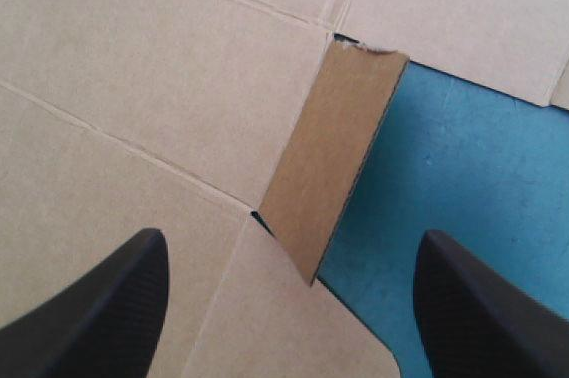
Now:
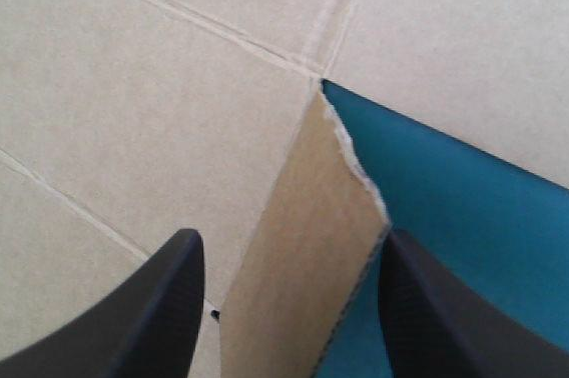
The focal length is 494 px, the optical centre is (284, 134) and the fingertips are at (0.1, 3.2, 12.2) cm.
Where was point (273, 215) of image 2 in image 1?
[303, 126]
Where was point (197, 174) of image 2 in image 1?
[239, 110]
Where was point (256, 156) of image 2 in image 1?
[286, 92]
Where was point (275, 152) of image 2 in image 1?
[301, 87]
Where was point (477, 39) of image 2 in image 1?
[436, 1]
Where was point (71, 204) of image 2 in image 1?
[127, 146]
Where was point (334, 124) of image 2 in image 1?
[353, 45]
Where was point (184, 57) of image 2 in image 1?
[228, 25]
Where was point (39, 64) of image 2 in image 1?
[100, 38]
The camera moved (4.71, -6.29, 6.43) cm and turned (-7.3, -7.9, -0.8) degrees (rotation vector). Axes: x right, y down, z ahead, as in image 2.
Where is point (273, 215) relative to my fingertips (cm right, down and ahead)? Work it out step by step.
In image 1: (303, 126)
Lens distortion: small
Without the rotation = (303, 126) rotated by (7.3, 7.9, 0.8) degrees = (373, 63)
Shift in y = 63 - 215 = -152 px
Pixels from centre = 63 - 134 = -71 px
Depth = (focal length * move down - pixels from centre * move ahead) / shift = (494 * (-6.29) - (-71) * 6.43) / (-152) = (-3107.26 - (-456.53)) / (-152) = -2650.73 / (-152) = 17.4 cm
Right of the camera = (x - centre x) * depth / focal length = (273 - 284) * 17.4 / 494 = -0.4 cm
Down from the camera = (y - centre y) * depth / focal length = (215 - 134) * 17.4 / 494 = 2.9 cm
Offset = (right, down, depth) - fingertips = (-0.4, 2.9, 17.4) - (0.1, 3.2, 12.2) = (-0.5, -0.3, 5.2) cm
Would the fingertips close on that exact spot? no
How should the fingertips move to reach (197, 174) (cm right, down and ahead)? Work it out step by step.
In image 1: (239, 110)
Lens distortion: small
Without the rotation = (239, 110) rotated by (7.3, 7.9, 0.8) degrees = (308, 46)
Shift in y = 46 - 174 = -128 px
Pixels from centre = 46 - 134 = -88 px
Depth = (focal length * move down - pixels from centre * move ahead) / shift = (494 * (-6.29) - (-88) * 6.43) / (-128) = (-3107.26 - (-565.84)) / (-128) = -2541.42 / (-128) = 19.9 cm
Right of the camera = (x - centre x) * depth / focal length = (197 - 284) * 19.9 / 494 = -3.5 cm
Down from the camera = (y - centre y) * depth / focal length = (174 - 134) * 19.9 / 494 = 1.6 cm
Offset = (right, down, depth) - fingertips = (-3.5, 1.6, 19.9) - (0.1, 3.2, 12.2) = (-3.6, -1.6, 7.7) cm
Would the fingertips close on that exact spot? no
